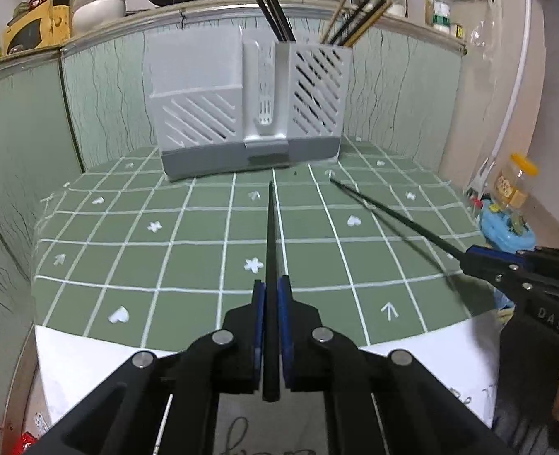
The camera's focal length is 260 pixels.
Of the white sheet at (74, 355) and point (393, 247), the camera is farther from point (393, 247).
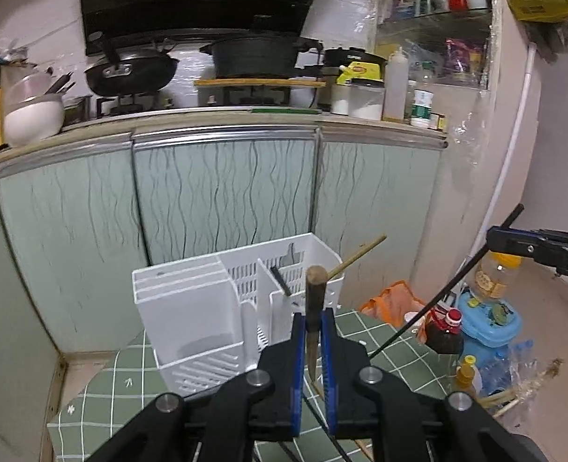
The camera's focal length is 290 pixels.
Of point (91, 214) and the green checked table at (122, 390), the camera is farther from point (91, 214).
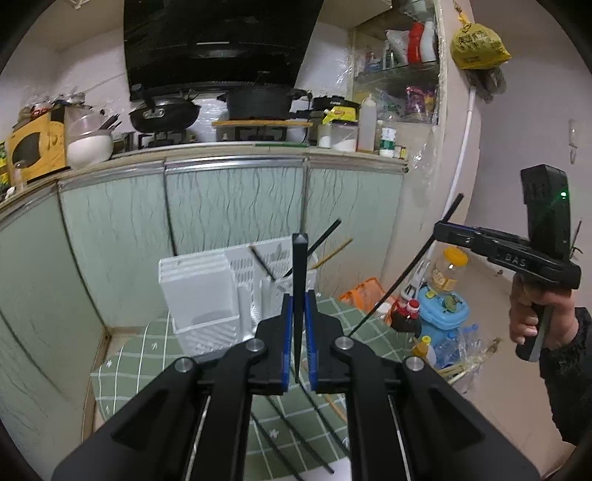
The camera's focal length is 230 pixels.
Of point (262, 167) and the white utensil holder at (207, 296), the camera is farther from point (262, 167).
